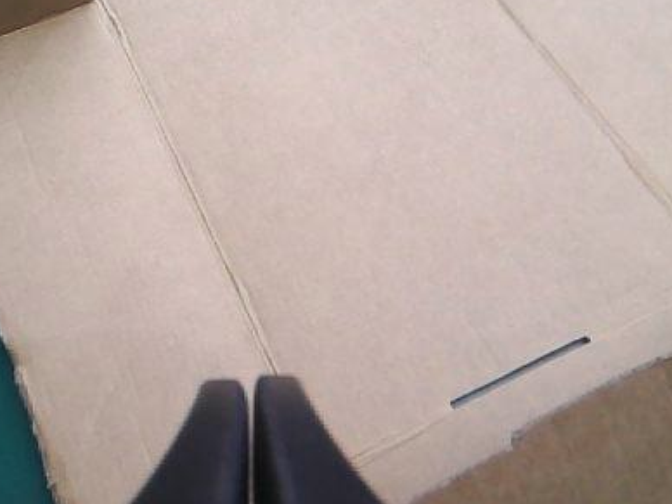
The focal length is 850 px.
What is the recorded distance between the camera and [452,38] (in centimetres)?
41.4

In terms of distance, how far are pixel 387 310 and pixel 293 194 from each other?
0.069 meters

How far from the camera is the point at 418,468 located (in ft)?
1.084

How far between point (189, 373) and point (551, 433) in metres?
0.148

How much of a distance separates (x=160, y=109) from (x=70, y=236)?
7.7cm

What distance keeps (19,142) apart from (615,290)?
0.277 metres

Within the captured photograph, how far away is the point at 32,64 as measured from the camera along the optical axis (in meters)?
0.427

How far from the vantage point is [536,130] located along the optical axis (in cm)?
38.9

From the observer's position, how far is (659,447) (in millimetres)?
281

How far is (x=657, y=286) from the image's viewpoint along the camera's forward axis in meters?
0.354

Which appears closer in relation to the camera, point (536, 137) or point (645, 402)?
point (645, 402)

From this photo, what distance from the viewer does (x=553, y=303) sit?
35.4cm

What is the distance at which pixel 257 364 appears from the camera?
1.150 ft

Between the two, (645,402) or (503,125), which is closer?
(645,402)

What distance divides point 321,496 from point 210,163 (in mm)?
319

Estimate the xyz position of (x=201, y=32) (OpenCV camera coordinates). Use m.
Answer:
(-0.068, -0.112, 0.427)

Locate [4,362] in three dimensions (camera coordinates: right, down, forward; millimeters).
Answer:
(-142, 48, 359)

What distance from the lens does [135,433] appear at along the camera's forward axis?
0.341 m

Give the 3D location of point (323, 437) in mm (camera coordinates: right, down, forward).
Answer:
(-2, 21, 99)

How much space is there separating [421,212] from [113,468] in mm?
166
